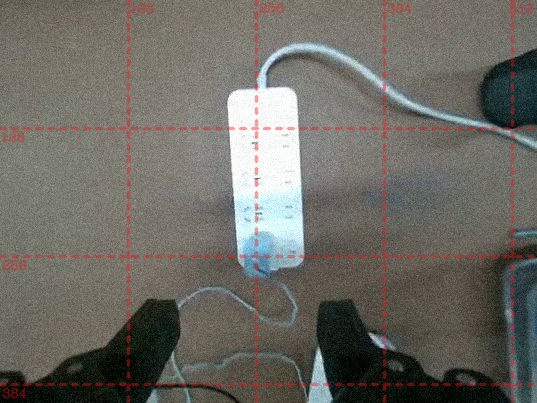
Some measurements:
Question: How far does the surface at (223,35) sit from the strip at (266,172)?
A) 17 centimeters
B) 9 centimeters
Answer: A)

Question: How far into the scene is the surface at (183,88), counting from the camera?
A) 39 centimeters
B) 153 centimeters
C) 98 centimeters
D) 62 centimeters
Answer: A)

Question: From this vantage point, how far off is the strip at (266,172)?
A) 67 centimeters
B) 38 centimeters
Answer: B)

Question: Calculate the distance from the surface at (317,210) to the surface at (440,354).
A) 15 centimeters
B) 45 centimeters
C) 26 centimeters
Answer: C)

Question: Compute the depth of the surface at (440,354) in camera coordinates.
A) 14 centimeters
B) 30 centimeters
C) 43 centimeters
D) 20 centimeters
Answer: C)

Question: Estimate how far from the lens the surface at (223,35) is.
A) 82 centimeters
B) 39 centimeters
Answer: B)

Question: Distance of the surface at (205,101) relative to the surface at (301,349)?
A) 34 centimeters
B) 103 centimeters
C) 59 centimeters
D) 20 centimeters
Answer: A)

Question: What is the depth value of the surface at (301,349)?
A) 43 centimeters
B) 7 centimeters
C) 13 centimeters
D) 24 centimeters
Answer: A)

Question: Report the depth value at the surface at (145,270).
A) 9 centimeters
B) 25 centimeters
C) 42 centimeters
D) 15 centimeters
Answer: C)

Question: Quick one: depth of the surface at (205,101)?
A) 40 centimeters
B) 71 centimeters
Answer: A)

